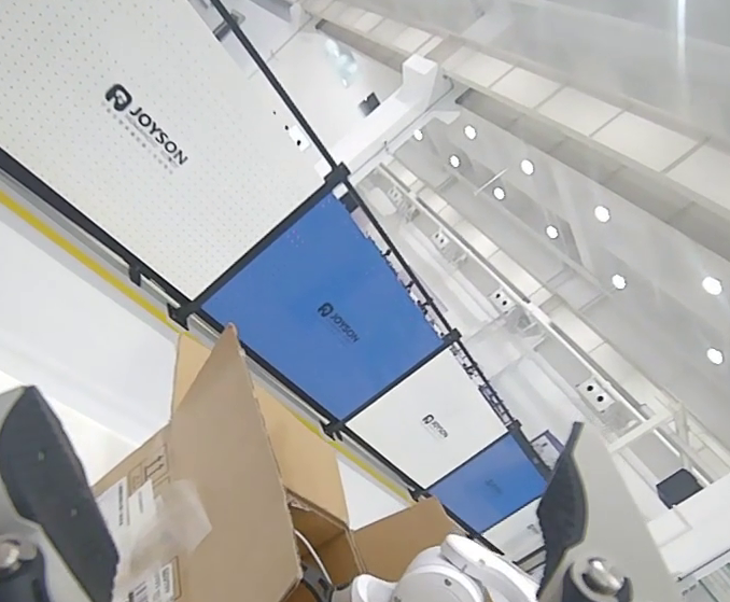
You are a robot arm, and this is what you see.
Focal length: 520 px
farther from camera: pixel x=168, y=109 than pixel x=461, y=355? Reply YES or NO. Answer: NO
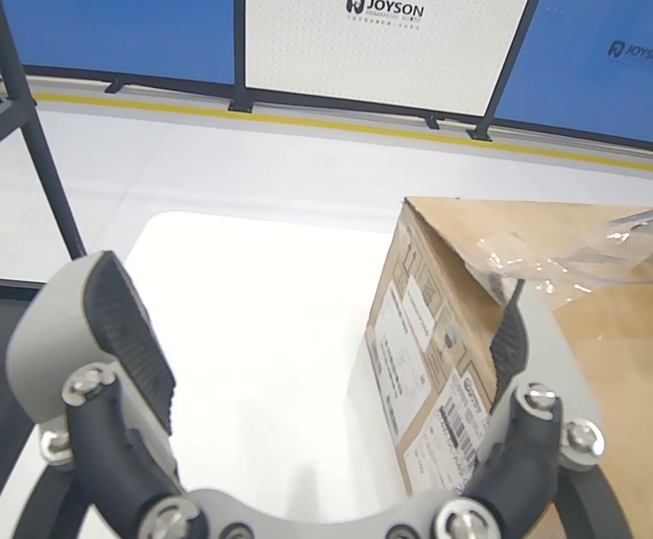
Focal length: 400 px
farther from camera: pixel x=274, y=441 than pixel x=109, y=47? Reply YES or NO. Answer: NO
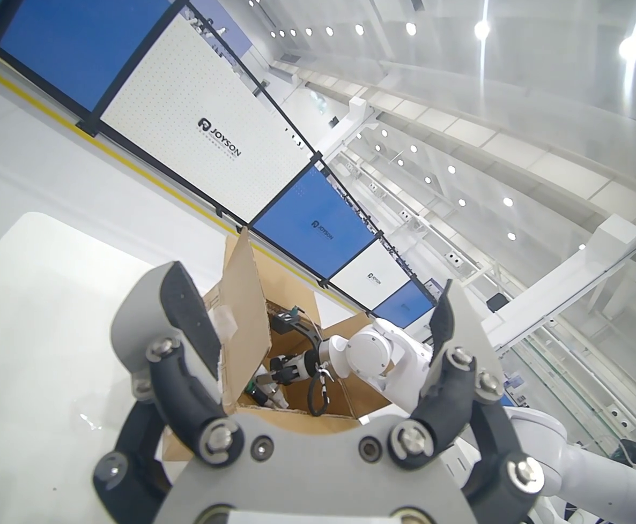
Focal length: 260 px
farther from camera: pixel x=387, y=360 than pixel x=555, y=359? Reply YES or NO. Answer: NO
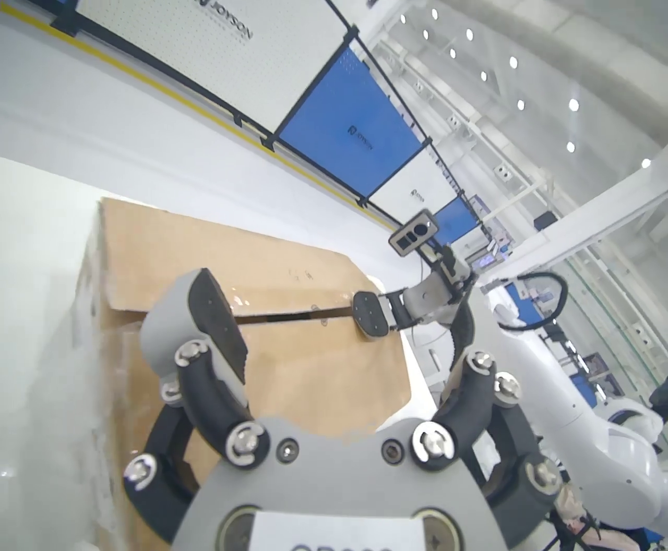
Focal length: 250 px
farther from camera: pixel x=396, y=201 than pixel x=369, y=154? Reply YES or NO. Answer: YES
